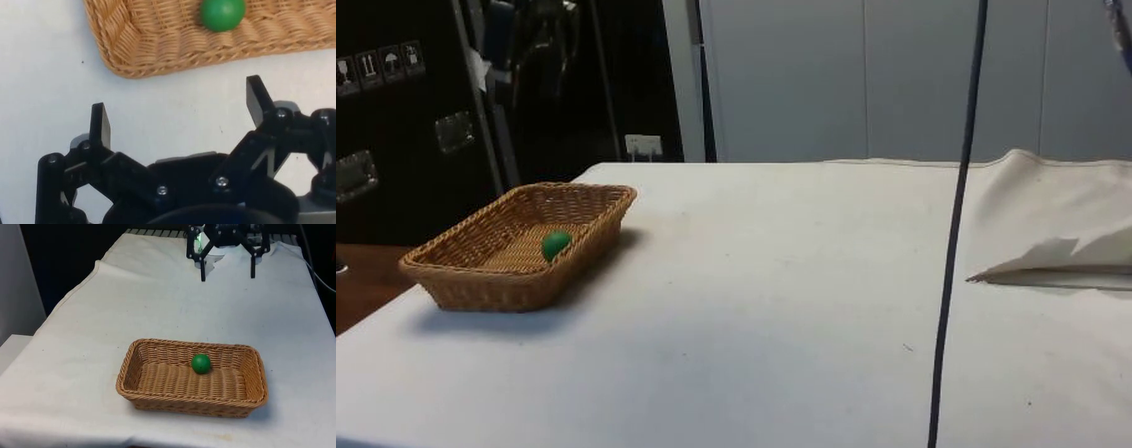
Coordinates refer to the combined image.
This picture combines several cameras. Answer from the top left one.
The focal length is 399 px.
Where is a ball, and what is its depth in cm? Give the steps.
Location: (222, 9)
Edge pixels: (199, 10), (246, 10)
Apparent size = 246 - 199 = 47 px
True size ≈ 4.4 cm
Distance from the camera = focal length · true size / apparent size = 399 · 4.4 / 47 = 37.4 cm
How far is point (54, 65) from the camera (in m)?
0.490
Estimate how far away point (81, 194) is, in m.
0.567
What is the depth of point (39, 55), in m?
0.487
